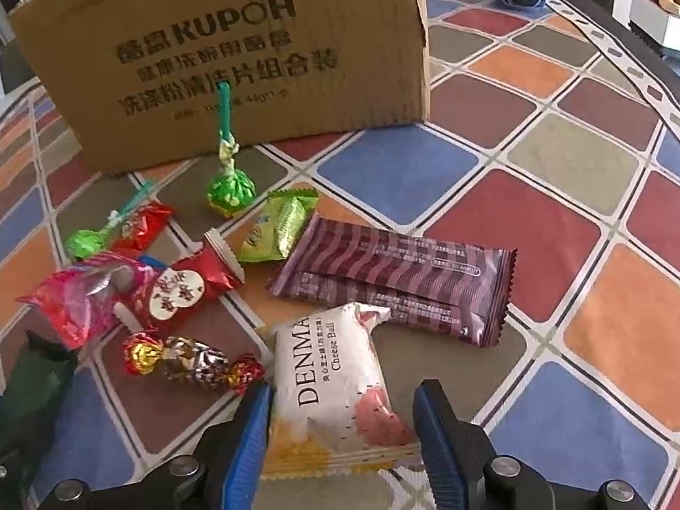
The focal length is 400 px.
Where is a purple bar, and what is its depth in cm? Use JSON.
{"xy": [397, 283], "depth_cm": 15.8}
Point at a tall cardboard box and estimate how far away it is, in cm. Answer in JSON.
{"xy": [240, 42], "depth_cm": 17.4}
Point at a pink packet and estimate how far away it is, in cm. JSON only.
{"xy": [90, 296], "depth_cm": 15.2}
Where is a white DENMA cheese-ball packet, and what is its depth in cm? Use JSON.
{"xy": [331, 374], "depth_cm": 11.9}
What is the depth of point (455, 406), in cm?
13.6
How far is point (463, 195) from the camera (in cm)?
19.1
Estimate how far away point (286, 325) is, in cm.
13.8
